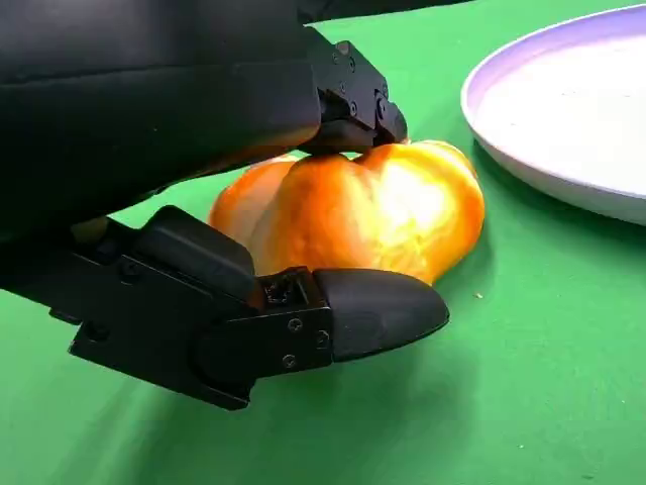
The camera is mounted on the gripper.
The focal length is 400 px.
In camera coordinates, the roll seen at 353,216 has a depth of 11.2 cm.
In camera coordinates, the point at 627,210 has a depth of 12.6 cm.
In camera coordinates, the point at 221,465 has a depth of 11.3 cm.
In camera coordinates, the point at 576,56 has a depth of 23.5 cm.
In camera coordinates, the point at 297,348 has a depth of 8.4 cm.
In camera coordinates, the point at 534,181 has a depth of 15.3 cm.
